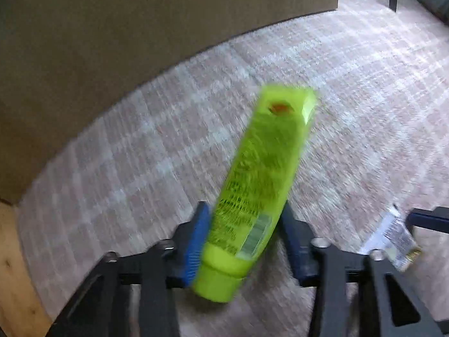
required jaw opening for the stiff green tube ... 30 mm
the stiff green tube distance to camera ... 85 mm
